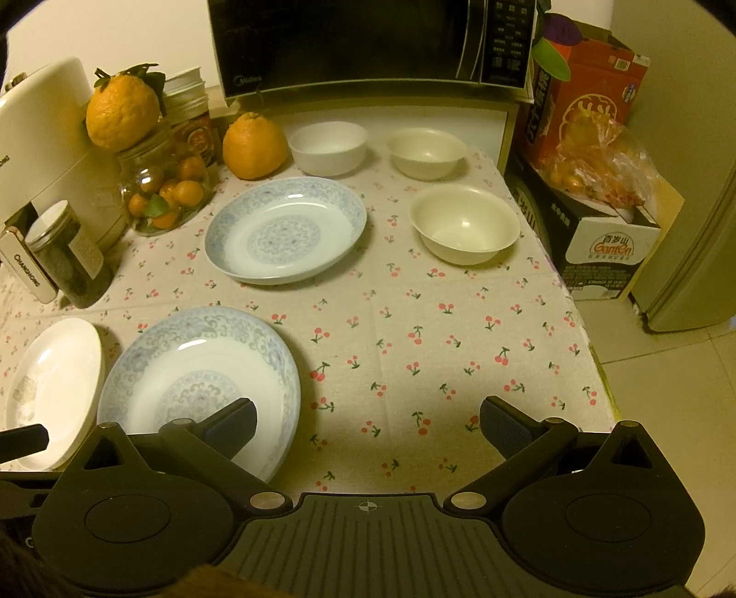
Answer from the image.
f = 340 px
How far apart are the point at [458, 261] and the point at [77, 258] in real space, point to point in millimetres? A rough figure will do.
398 mm
How far apart are the point at [483, 371] and the point at [216, 388] in real space, point to point in millimetres? A rough figure will do.
204 mm
How far apart are the point at [560, 433] and the point at [220, 502] in real space, point to point in millimetres? A rough figure will do.
83 mm
For this image, determine the depth of the point at [546, 412]. (Unit: millimetres) A rough figure will do.
227 mm
